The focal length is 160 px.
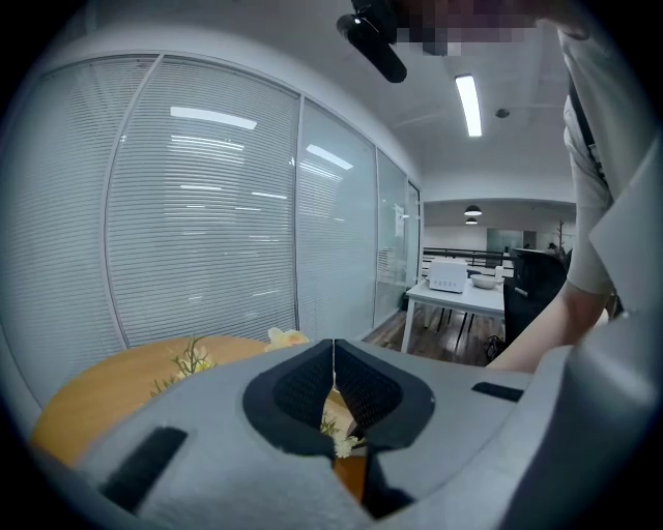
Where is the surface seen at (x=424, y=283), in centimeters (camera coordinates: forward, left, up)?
(137.8, -88.7, -19.0)

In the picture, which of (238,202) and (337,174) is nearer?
(238,202)

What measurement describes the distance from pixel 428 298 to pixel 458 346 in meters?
1.075

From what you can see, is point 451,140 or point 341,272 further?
point 451,140

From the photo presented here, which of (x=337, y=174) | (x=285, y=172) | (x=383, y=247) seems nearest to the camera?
(x=285, y=172)

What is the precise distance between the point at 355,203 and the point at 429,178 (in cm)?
282.5

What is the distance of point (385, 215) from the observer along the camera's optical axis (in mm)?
1870

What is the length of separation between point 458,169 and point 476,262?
2017mm

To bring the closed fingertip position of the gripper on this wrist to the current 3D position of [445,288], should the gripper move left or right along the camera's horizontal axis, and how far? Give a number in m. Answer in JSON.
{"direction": "right", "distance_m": 0.872}

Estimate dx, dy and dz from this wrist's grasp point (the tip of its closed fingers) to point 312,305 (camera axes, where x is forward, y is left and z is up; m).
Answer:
(1.054, 0.160, -0.271)

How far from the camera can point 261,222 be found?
2.757 ft

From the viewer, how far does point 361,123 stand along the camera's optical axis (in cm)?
139.5

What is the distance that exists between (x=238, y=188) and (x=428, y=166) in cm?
387.6

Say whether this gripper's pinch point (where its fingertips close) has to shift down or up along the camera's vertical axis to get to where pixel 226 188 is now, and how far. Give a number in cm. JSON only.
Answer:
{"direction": "up", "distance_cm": 44.1}

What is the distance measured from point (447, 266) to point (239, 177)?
149.3 centimetres

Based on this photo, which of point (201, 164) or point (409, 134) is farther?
point (409, 134)

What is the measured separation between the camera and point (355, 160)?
1.367 metres

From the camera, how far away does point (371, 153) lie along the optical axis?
1.550 meters

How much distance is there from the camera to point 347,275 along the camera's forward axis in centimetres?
143.1

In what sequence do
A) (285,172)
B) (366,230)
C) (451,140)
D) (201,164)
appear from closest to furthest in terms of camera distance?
(201,164)
(285,172)
(366,230)
(451,140)

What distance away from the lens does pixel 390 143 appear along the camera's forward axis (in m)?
1.887

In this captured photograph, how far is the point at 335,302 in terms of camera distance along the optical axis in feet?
4.411

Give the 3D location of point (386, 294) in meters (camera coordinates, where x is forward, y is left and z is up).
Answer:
(2.098, -0.764, -0.435)

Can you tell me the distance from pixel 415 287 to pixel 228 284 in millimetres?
1390

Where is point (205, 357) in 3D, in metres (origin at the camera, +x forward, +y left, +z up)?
(0.442, 0.478, -0.357)

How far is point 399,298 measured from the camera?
8.122 ft

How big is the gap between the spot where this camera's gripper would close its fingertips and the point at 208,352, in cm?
68.5
